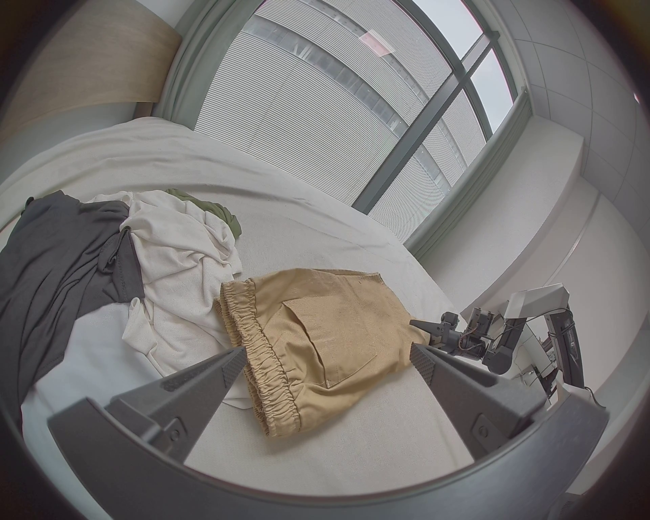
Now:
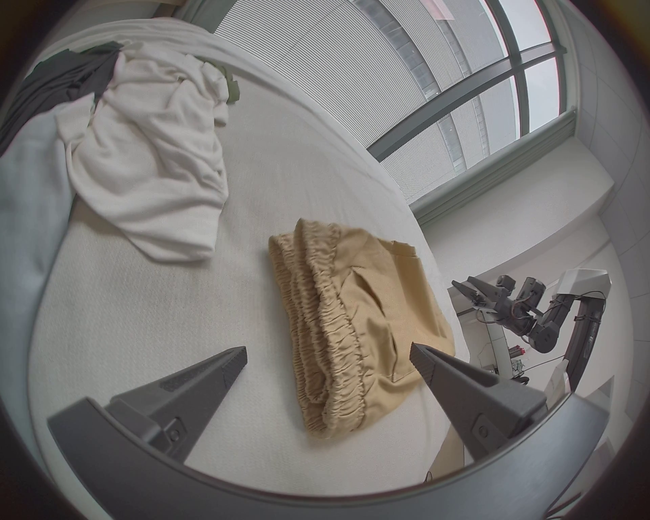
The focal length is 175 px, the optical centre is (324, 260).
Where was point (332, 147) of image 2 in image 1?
[326, 228]
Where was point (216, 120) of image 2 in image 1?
[236, 264]
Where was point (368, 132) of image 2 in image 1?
[354, 182]
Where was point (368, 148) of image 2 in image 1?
[357, 198]
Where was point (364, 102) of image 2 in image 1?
[344, 158]
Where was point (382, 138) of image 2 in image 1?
[369, 185]
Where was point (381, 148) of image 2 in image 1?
[370, 194]
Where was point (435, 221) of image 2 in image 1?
[434, 249]
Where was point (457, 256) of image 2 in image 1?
[465, 273]
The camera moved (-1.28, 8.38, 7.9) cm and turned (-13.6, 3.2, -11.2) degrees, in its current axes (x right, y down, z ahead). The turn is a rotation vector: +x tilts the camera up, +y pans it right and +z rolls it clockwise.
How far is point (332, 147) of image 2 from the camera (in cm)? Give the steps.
In image 1: (326, 228)
Lens distortion: too large to triangulate
Depth by eye ≈ 41.8 cm
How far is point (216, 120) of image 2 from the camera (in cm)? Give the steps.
In image 1: (236, 264)
Lens distortion: too large to triangulate
Depth by eye ≈ 14.6 cm
